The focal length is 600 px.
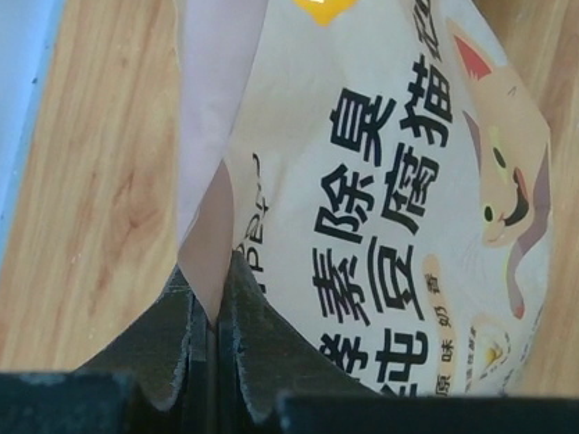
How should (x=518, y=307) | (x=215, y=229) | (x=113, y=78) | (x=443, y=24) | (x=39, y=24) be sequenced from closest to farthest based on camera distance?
(x=215, y=229) → (x=443, y=24) → (x=518, y=307) → (x=113, y=78) → (x=39, y=24)

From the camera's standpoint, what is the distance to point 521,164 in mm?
272

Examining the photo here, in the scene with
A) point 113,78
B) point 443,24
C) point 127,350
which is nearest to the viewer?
point 127,350

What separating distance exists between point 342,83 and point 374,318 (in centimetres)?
7.2

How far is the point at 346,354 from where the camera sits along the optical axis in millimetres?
179

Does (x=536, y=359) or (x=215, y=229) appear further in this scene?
(x=536, y=359)

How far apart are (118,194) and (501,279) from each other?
34.0 cm

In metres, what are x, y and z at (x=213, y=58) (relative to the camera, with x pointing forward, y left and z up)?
(0.119, 0.016, 0.032)

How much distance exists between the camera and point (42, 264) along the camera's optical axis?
1.762 ft

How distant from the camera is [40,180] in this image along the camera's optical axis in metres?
0.546

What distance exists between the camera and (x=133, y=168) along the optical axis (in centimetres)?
49.7

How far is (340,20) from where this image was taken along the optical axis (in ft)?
0.582

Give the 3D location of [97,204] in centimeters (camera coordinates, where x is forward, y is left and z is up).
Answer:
(51.1, 16.8, 1.1)

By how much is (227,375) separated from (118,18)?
19.85 inches

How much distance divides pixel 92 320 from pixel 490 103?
38.1 cm

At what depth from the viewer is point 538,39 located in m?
0.367

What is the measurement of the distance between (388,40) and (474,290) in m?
0.105

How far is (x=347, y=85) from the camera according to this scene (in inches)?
7.08

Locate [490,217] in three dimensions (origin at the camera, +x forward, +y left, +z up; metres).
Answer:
(0.250, -0.079, 0.000)

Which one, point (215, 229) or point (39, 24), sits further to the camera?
point (39, 24)

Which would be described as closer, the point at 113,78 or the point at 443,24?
the point at 443,24

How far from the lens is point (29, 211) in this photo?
0.550 metres

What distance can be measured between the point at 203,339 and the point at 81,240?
0.458m
